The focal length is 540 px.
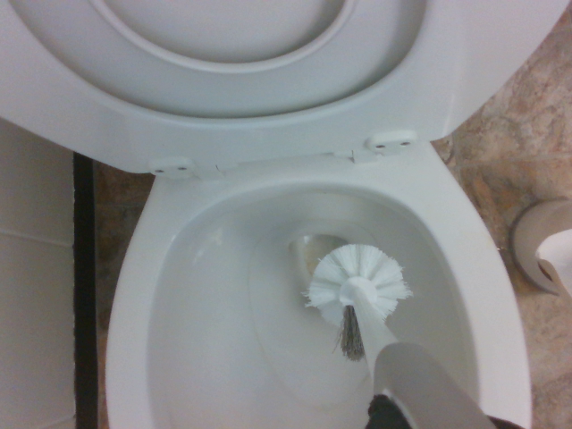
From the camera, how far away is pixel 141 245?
0.509m

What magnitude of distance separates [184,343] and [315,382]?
172 millimetres

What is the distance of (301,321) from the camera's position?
68.3 cm

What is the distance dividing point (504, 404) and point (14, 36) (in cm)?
42.6

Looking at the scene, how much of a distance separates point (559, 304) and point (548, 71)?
1.178 feet

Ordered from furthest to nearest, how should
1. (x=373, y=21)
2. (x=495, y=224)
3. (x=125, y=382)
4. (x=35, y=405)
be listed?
(x=495, y=224)
(x=35, y=405)
(x=125, y=382)
(x=373, y=21)

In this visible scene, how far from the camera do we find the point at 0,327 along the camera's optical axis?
27.00 inches

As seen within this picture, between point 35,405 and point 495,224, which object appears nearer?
point 35,405

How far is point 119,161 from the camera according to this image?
451 mm

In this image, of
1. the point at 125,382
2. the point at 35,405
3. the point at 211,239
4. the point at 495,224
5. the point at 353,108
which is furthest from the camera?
the point at 495,224

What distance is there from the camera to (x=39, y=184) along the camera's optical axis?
81.6 centimetres

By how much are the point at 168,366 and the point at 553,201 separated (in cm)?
59.4

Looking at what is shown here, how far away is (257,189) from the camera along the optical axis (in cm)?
50.8

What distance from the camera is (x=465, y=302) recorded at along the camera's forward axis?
45.1 centimetres

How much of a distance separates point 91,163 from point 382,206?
627 mm

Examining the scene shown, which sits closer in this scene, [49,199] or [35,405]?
[35,405]

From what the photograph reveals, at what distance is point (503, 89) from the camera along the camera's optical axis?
86.2 centimetres

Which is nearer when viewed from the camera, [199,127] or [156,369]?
[199,127]

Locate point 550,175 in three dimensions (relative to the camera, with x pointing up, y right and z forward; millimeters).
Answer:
(49, 399, 828)

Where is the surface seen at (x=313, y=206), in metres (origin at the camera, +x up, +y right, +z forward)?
(0.001, 0.029, 0.606)

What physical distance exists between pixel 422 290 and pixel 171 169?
270mm

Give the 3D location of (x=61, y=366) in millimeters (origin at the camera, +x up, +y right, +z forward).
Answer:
(-234, -332, 805)

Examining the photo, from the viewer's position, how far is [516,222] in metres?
0.821
